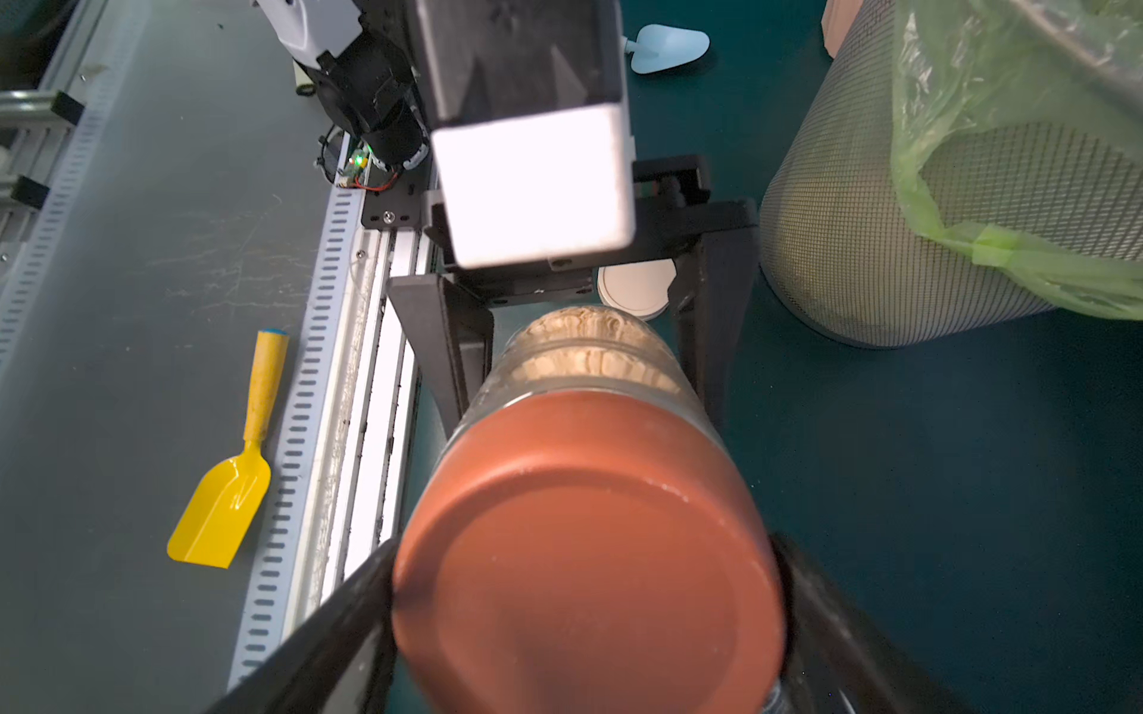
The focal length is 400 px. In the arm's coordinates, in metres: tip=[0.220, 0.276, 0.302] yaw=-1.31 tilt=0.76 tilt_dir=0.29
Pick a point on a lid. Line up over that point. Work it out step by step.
Lid: pixel (585, 576)
Where the gripper would land: (574, 565)
Gap right in the image ≈ 0.003 m
Gap up in the image ≈ 0.002 m
Image right, in the arm's axes = (cos(yaw), sin(yaw)) = (cos(-1.31), sin(-1.31)) = (0.258, -0.966)
Image up, in the arm's axes = (-sin(yaw), cos(yaw)) = (0.966, 0.258)
Move = gap right × image right + gap up × image up = 0.003 × (0.258, -0.966) + 0.002 × (0.966, 0.258) = (0.003, -0.002) m
New position = tip + move = (0.220, 0.276) + (0.003, -0.002) = (0.223, 0.274) m
Distance to move = √(0.003² + (-0.002)²) = 0.004 m
Lined up already (within 0.02 m)? 0.004 < 0.02, so yes
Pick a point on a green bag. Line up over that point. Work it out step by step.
Green bag: pixel (994, 63)
Where the gripper would land: (574, 565)
Gap right in the image ≈ 0.161 m
Gap up in the image ≈ 0.160 m
Image right, in the arm's axes = (cos(yaw), sin(yaw)) = (cos(-1.31), sin(-1.31)) = (0.258, -0.966)
Image up, in the arm's axes = (-sin(yaw), cos(yaw)) = (0.966, 0.258)
Move = gap right × image right + gap up × image up = 0.161 × (0.258, -0.966) + 0.160 × (0.966, 0.258) = (0.196, -0.114) m
New position = tip + move = (0.220, 0.276) + (0.196, -0.114) = (0.416, 0.162) m
Distance to move = √(0.196² + (-0.114)²) = 0.227 m
Lined up already (within 0.02 m)? 0.227 ≥ 0.02, so no
